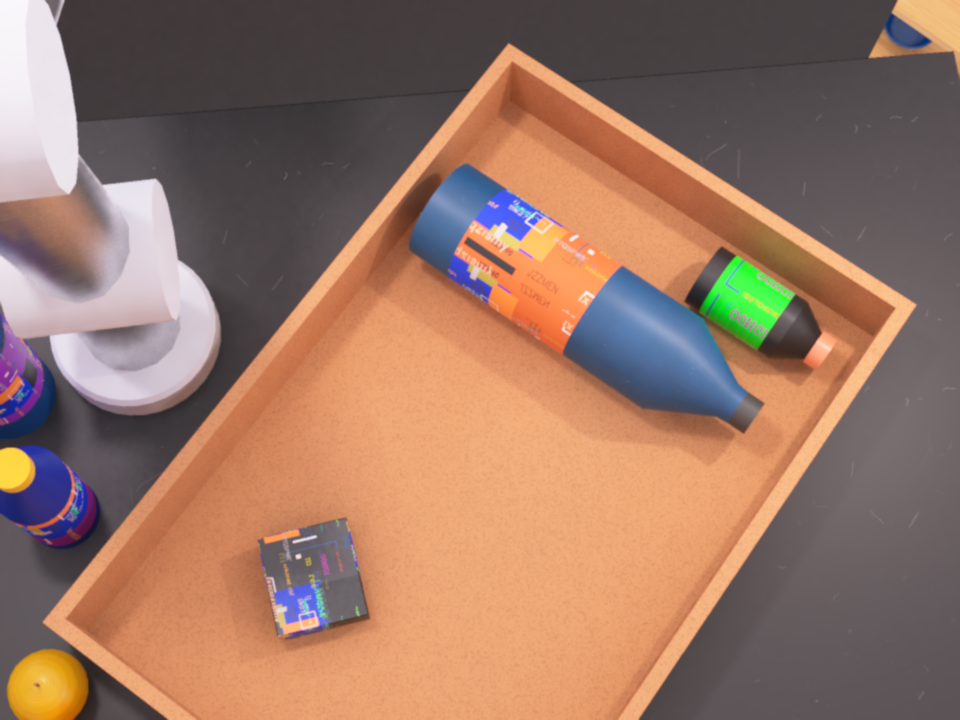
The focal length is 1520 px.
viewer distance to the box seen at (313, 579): 1.19 metres
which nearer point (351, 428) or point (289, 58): Point (351, 428)
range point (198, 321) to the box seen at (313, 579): 0.23 metres
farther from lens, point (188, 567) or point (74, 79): Point (74, 79)
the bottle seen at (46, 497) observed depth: 1.12 metres
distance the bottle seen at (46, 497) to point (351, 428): 0.26 metres
